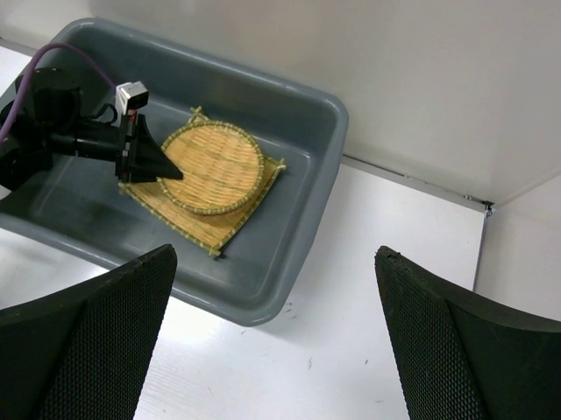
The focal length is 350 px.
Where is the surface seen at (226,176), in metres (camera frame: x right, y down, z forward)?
(-0.111, -0.056, 0.618)

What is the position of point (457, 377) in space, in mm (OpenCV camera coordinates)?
(37, 38, 76)

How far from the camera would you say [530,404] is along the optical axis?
57 mm

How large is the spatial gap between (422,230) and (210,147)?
1.391 ft

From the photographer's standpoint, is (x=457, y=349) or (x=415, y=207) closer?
(x=457, y=349)

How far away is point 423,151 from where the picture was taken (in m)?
0.608

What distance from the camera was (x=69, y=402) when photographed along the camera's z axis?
0.259 feet

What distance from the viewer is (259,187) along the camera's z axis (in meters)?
0.627

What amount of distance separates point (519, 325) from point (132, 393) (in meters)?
0.109

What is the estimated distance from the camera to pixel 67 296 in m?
0.089

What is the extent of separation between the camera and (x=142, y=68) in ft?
2.063

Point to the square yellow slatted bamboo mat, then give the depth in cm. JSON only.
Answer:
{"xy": [195, 224], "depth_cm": 60.0}

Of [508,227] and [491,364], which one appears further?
[508,227]

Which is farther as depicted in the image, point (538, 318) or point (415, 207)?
point (415, 207)

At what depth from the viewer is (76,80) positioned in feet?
1.502

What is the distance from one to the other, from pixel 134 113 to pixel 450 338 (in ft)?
1.823

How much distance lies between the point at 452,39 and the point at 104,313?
0.446 m

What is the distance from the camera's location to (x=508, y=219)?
24.63 inches
